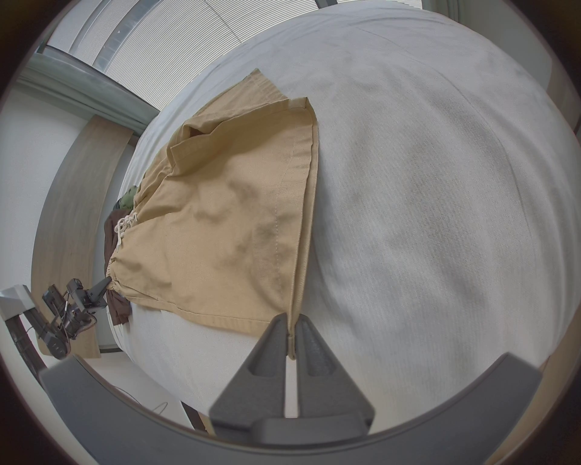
Query: If I'm looking through this camera, how far away is point [280, 93], in inches?
Result: 7.0 inches.
Query: How far into the scene is point [240, 275], counting from the camera, in inches?
Result: 5.7 inches.
Query: Which one is more in the foreground, point [260, 132] or point [297, 179]?
Result: Point [297, 179].
Query: Who's farther from the camera here, point [318, 157] or point [354, 250]?
Result: Point [318, 157].
Query: how far away is point [354, 250] from point [280, 93]
I need it in inches.
Result: 9.0 inches.
Query: Tell me how far into the scene point [377, 333] sits, measured from the camera. I need it in inches.
Result: 3.6 inches.
Query: How far apart are point [260, 132] and point [377, 333] in real space, point to point, in inches?
Result: 8.8 inches.
Query: I need the actual distance from point [240, 275] to point [318, 157], not the on-screen one. I need it in inches.
Result: 5.3 inches.
